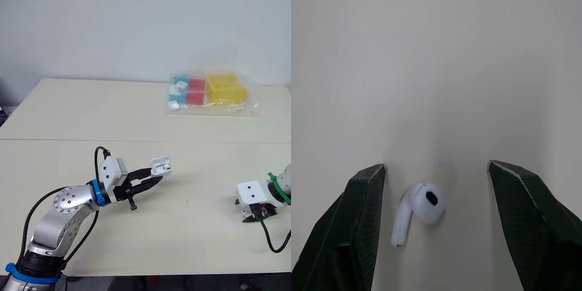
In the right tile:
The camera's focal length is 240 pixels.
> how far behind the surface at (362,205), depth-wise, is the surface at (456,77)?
3.7 centimetres.
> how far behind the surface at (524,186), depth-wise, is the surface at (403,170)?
2.9 centimetres.
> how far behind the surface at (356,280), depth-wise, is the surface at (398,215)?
3.3 centimetres.
